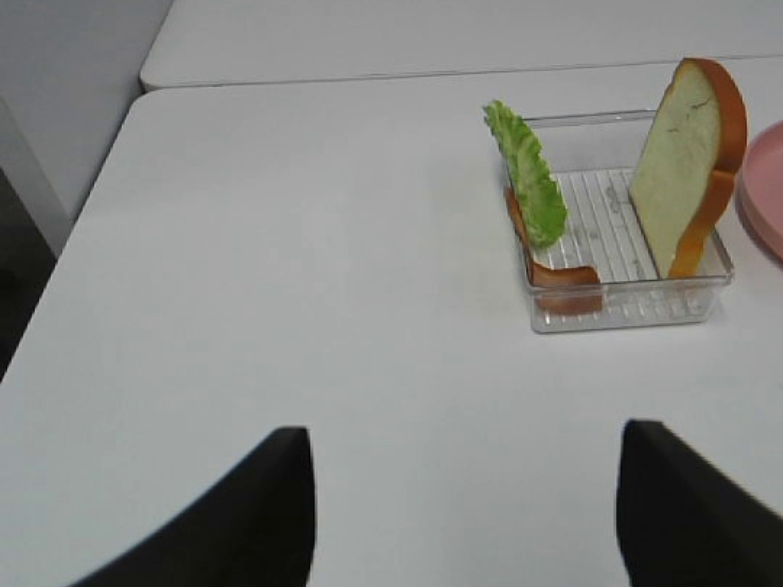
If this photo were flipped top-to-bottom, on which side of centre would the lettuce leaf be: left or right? right
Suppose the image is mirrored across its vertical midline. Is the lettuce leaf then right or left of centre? left
